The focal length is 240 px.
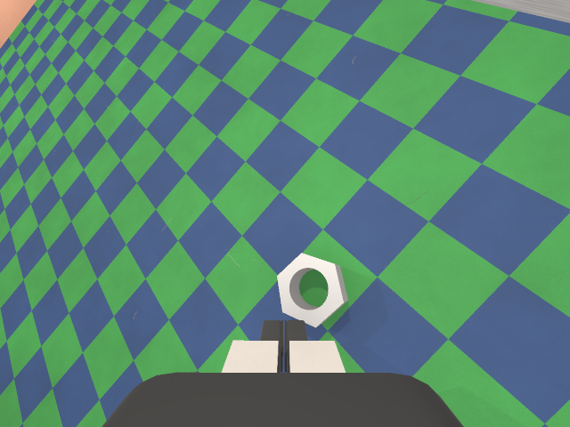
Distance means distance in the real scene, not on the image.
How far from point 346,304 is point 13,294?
39.5cm

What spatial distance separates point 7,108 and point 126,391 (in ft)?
1.872

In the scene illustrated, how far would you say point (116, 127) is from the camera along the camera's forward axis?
11.99 inches

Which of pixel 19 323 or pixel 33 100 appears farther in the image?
pixel 33 100

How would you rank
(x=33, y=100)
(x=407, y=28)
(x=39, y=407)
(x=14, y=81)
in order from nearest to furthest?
(x=407, y=28) → (x=39, y=407) → (x=33, y=100) → (x=14, y=81)

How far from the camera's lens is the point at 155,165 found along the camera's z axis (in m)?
0.259

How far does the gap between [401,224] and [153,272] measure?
21.2 cm

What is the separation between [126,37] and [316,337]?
464 millimetres

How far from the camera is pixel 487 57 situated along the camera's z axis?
0.539 feet

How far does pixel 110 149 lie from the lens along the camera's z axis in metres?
0.297

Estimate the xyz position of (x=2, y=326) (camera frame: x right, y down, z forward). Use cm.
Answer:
(-33.3, 13.4, 28.6)

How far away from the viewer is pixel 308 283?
170mm

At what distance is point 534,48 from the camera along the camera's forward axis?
0.510ft

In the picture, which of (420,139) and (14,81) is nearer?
(420,139)

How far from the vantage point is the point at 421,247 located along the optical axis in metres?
0.150

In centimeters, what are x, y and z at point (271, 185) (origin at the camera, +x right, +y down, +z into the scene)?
(-1.1, -2.3, 20.1)

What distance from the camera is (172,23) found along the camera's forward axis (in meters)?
0.318

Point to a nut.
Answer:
(294, 295)
